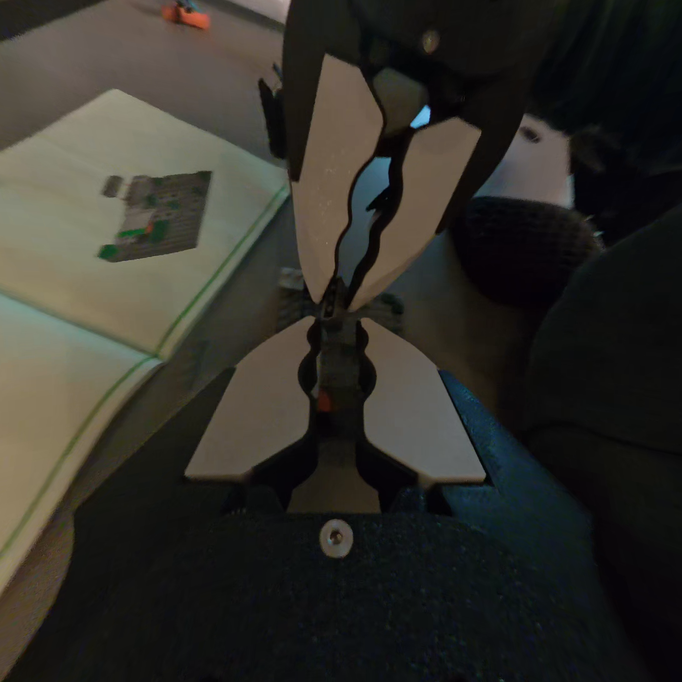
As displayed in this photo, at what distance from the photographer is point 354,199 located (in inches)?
10.72

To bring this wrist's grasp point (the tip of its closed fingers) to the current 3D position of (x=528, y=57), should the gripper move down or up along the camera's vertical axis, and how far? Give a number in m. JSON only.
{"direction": "up", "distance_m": 0.095}

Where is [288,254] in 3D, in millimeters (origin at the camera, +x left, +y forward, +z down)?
(42, 228, -69)

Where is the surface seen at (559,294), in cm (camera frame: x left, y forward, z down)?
(-20.4, 26.7, -4.3)

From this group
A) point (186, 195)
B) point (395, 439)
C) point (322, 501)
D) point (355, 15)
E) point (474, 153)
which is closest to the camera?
point (395, 439)

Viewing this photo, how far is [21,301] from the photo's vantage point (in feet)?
0.546

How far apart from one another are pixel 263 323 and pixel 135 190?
0.467 ft

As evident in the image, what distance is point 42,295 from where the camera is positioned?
16.9 cm

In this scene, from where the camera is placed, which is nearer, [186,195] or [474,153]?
[474,153]

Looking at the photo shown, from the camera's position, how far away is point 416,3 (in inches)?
3.61

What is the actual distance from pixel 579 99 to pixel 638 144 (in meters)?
0.067

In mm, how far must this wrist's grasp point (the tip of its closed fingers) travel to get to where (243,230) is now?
134

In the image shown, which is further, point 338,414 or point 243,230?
point 243,230

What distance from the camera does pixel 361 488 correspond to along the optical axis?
0.568ft

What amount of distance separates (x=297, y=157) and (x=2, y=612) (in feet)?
0.728

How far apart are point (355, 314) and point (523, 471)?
16.3 cm

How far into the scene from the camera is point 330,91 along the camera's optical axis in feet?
0.336

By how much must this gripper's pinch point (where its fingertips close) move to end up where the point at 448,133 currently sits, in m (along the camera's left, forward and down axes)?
(-0.044, -0.031, -0.073)

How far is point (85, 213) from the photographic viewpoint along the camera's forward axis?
0.196 metres

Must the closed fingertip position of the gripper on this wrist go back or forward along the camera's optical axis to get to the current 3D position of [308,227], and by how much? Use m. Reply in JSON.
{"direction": "back", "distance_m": 0.021}

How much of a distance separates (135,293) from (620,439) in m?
0.290

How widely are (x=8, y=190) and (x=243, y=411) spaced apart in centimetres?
25.2

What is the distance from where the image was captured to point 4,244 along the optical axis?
17.5 cm

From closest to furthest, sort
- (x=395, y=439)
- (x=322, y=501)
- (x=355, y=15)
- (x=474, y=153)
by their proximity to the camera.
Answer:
(x=395, y=439) → (x=355, y=15) → (x=474, y=153) → (x=322, y=501)

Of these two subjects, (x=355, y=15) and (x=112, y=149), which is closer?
(x=355, y=15)

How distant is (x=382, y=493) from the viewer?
2.95 inches

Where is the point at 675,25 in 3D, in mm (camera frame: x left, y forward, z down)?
(-189, 162, -178)
